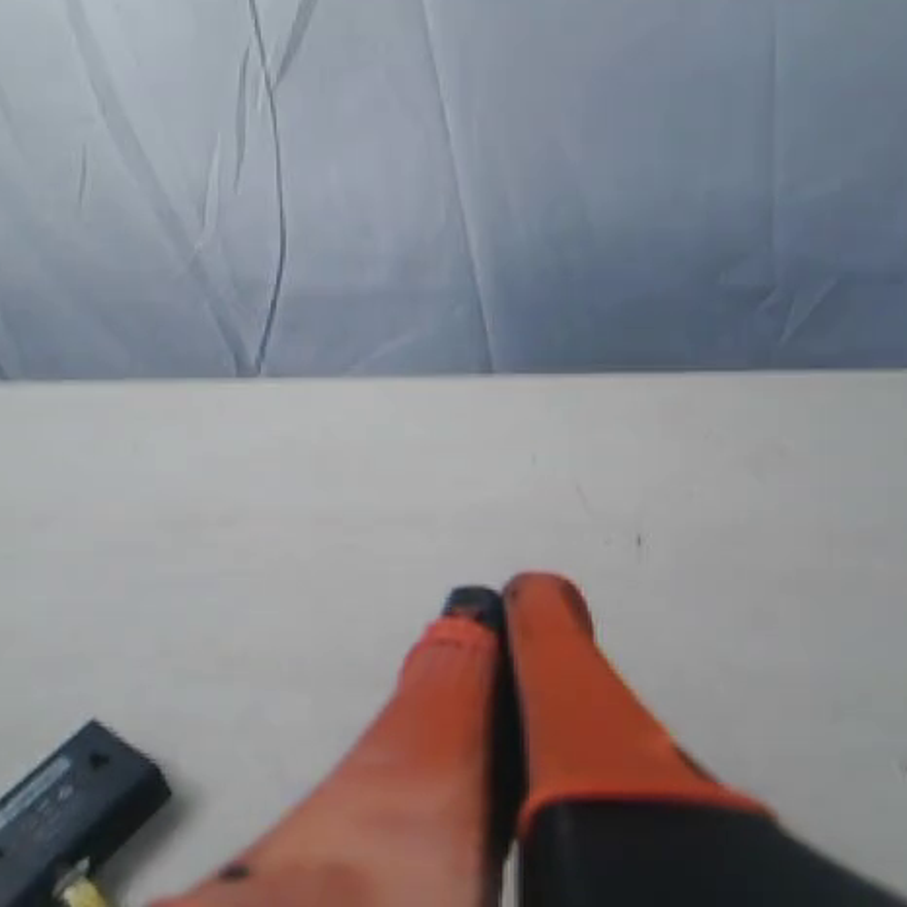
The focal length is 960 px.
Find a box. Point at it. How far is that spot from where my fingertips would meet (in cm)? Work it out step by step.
Where the fingertips would meet: pixel (508, 669), depth ≈ 12.0 cm
Box: pixel (57, 812), depth ≈ 44.1 cm
Ahead = object depth − fingertip depth = 44.1 − 12.0 = 32.1 cm
Right of the fingertips ≈ -20.1 cm
Down from the fingertips ≈ 15.4 cm
Total distance = √(ahead² + right² + down²) = √(32.1² + (-20.1)² + 15.4²) = 40.9 cm
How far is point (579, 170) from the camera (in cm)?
74.8
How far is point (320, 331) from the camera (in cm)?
91.2
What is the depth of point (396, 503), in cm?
63.1
